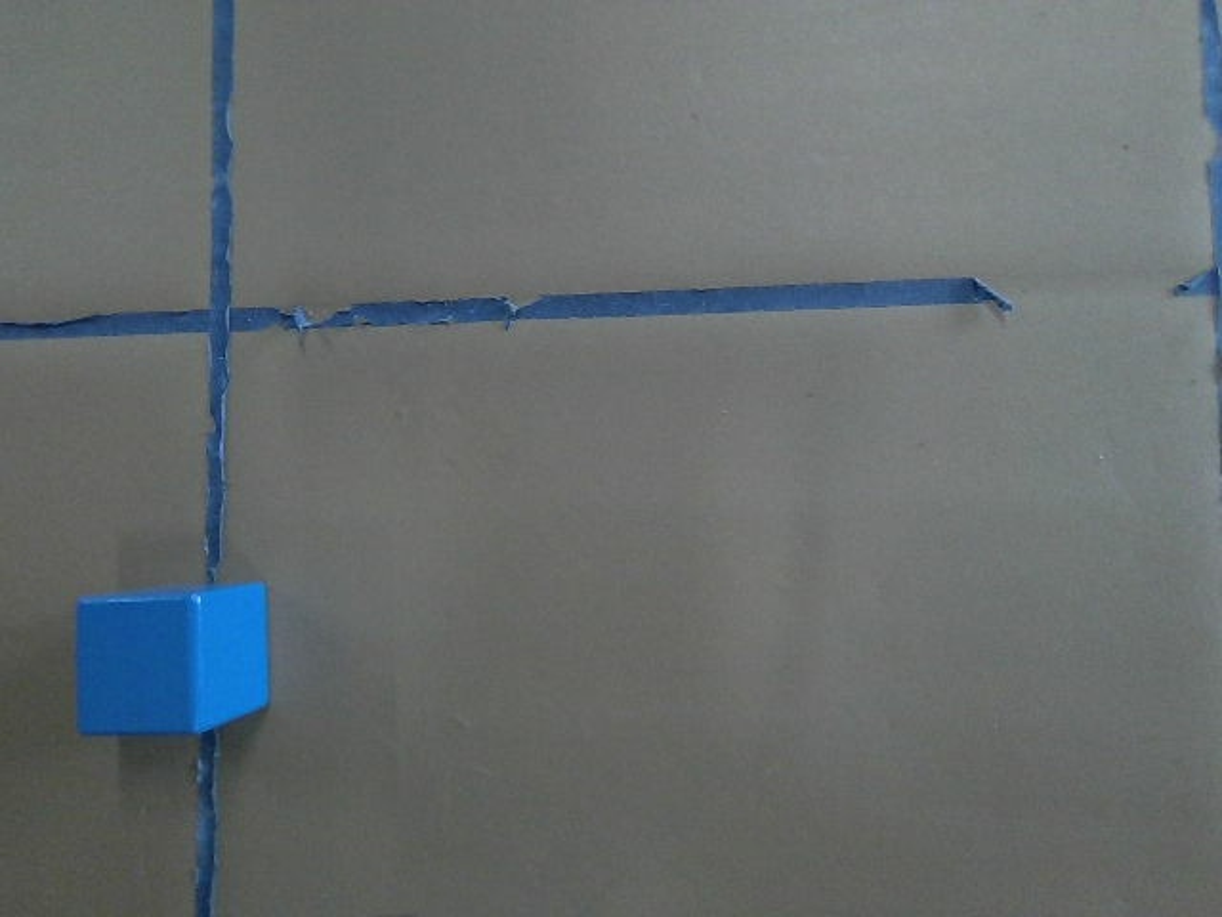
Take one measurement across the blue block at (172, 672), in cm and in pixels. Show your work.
Actual span: about 5.1 cm
Edge pixels: (170, 590), (174, 733)
Span in pixels = sqrt((174 - 170)^2 + (733 - 590)^2) = 143 px
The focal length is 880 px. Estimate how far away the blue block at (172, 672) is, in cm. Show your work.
Distance from the camera = focal length * actual span / span in pixels = 880 * 5.1 / 143 = 31.4 cm
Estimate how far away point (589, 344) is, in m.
0.352
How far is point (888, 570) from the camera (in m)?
0.332
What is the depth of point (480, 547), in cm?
35.3
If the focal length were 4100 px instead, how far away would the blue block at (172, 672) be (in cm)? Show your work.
Distance from the camera = focal length * actual span / span in pixels = 4100 * 5.1 / 143 = 146.2 cm
